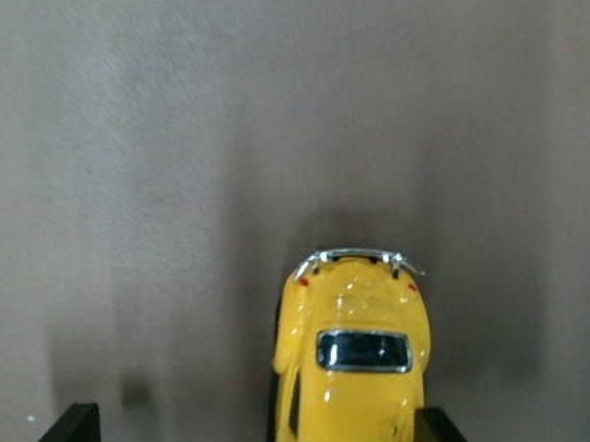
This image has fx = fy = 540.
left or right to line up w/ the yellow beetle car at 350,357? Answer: Right
